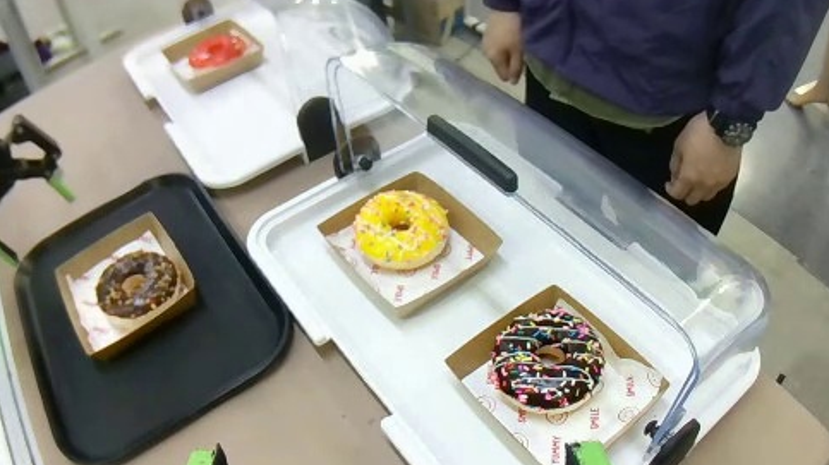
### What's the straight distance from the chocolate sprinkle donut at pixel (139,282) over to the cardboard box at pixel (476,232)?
0.347 m

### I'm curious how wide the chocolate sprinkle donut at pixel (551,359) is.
0.090 m

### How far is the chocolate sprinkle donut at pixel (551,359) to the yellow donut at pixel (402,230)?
0.210 m

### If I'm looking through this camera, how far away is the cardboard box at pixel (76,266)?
0.628 m

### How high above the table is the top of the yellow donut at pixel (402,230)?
0.038 m

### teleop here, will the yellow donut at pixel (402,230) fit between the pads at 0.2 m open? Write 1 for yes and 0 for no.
1

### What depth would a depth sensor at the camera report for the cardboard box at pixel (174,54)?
0.919 m

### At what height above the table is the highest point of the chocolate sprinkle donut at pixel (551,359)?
0.044 m

